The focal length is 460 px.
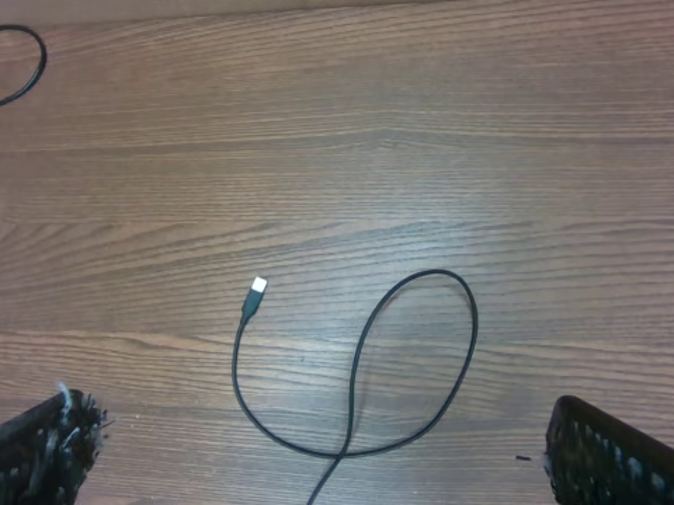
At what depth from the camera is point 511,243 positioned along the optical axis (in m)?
0.456

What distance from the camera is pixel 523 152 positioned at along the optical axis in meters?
0.470

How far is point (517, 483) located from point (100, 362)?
432 millimetres

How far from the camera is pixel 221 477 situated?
0.447m

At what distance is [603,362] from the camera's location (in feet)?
1.408

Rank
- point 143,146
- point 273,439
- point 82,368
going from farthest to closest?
point 143,146
point 82,368
point 273,439

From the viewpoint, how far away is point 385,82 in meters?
0.498

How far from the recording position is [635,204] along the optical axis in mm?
450

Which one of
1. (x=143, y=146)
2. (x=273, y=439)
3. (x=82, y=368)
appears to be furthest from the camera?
(x=143, y=146)

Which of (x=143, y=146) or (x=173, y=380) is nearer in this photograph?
(x=173, y=380)

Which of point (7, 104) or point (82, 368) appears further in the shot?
point (7, 104)

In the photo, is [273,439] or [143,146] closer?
[273,439]

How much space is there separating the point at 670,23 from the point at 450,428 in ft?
1.559

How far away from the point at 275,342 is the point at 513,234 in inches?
10.32

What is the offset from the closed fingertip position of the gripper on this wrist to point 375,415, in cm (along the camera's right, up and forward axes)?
(3.9, -12.4, 34.7)

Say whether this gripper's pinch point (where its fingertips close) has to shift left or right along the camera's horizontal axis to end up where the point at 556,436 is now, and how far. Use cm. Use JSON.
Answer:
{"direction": "right", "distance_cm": 4.7}

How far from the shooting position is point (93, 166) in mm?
518

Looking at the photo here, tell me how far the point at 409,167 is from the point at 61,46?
45.2 centimetres

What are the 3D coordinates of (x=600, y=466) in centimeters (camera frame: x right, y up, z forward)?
(4.5, -3.7, 7.8)

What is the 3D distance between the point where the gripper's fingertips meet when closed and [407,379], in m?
0.368

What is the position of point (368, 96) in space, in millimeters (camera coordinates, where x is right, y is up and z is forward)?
(35, 171, 497)

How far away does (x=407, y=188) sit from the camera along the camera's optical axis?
1.561 feet

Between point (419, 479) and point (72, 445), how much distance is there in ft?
1.330

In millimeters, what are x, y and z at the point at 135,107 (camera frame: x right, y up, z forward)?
(-235, 170, 525)

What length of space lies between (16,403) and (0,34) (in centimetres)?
45.2

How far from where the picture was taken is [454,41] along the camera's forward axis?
1.633ft

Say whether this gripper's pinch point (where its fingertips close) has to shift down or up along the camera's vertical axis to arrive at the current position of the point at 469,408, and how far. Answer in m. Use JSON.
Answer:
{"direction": "down", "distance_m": 0.114}
